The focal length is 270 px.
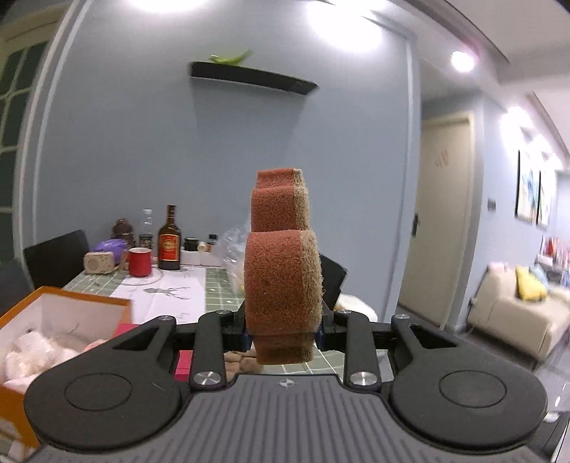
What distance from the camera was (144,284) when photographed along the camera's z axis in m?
0.784

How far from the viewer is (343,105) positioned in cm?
128.2

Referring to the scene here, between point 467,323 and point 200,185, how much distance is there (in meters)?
2.641

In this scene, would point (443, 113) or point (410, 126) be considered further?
point (443, 113)

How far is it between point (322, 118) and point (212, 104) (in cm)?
55.4

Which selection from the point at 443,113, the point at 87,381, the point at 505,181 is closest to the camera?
the point at 87,381

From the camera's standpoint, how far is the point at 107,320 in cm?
40.6

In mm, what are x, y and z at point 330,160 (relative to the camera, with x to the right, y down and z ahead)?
(225, -400, 1315)

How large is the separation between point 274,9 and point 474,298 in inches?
111.19

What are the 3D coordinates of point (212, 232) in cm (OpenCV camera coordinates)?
(-33.8, -3.0, 118.5)

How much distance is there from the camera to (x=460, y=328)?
2106mm

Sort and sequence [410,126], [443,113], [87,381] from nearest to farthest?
[87,381], [410,126], [443,113]

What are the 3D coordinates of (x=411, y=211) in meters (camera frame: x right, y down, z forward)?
(0.782, -0.168, 1.539)

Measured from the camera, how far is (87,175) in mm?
947

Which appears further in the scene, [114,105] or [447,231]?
[447,231]

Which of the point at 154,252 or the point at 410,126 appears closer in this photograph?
the point at 154,252

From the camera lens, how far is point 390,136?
1411 mm

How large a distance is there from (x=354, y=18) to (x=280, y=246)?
180.1cm

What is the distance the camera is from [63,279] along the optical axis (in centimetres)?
65.8

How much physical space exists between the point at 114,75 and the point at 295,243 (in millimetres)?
1383

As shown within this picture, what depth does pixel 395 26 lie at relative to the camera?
1274 millimetres

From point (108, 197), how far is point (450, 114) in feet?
9.826

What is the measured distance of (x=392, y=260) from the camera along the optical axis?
1.565m
